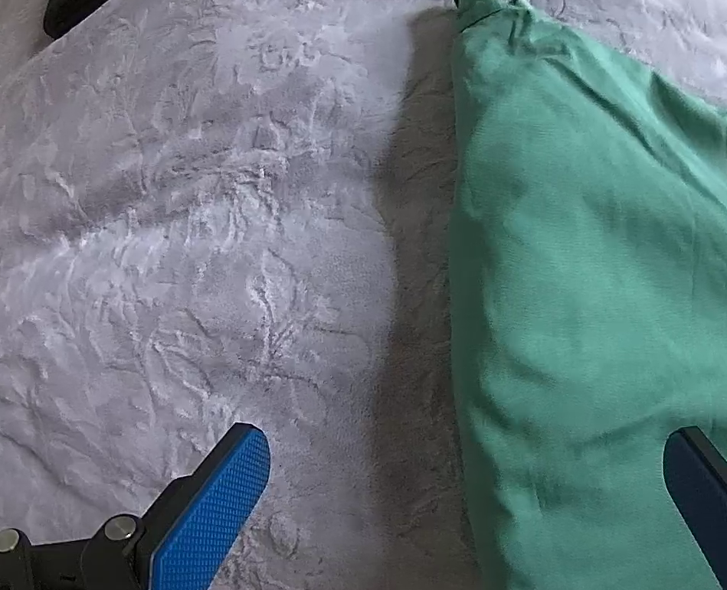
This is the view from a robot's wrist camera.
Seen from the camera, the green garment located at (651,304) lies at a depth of 17 centimetres.
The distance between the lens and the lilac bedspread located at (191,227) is 28 centimetres.
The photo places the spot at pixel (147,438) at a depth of 25 centimetres.
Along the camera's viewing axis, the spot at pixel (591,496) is 16 centimetres out.
